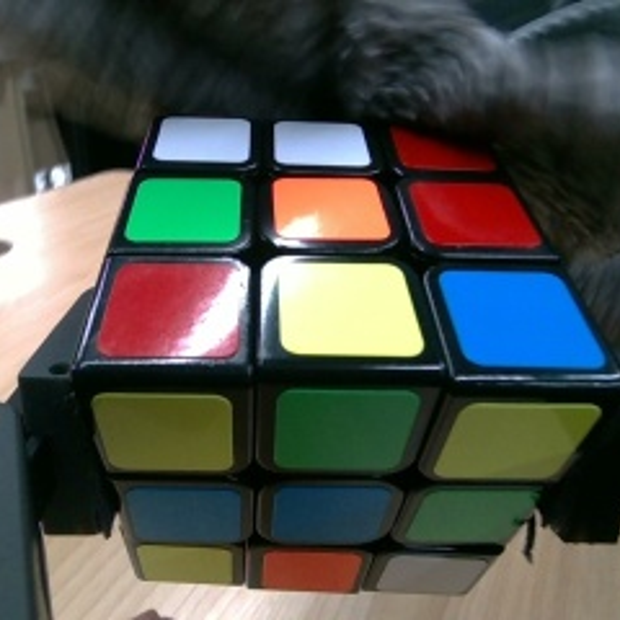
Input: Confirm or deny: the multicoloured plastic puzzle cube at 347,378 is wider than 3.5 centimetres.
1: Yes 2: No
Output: 1
